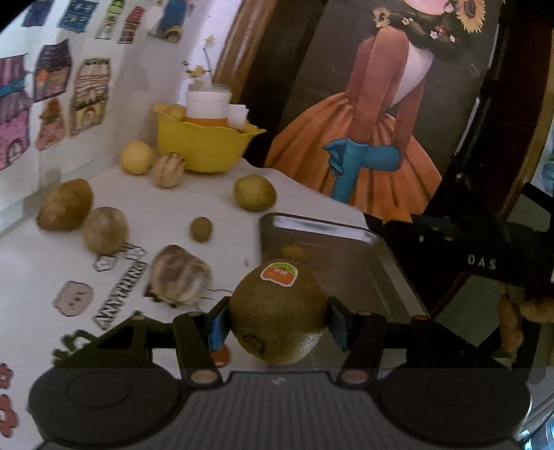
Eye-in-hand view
Query: Which half of the frame is the better place to drop a tool that must not touch the tan round fruit at <106, 228>, left or right?
Result: right
Query: Trimming a strip off just one side edge, which side, left or right, would you crop to cut out the tan round fruit at <106, 228> but keep the green-brown oval fruit at <277, 306>?
Result: left
Query: Switching sharp focus from the tan round fruit at <106, 228> to the green-brown oval fruit at <277, 306>, should the focus distance move farther or nearer?
Result: nearer
Query: From the camera's viewpoint, should the small striped fruit at <168, 171> be moved right or left to close the sideways gap to the green-brown oval fruit at <277, 306>?
Result: right
Query: Suppose scene points in front of the lens get negative z values. Which object's z is the minimum of the two, the green-brown oval fruit at <277, 306> or the small striped fruit at <168, 171>?
Result: the small striped fruit
Query: Going from the bottom of the image toward the top, which do you get to later: the green-brown oval fruit at <277, 306> or the small striped fruit at <168, 171>?
Result: the small striped fruit
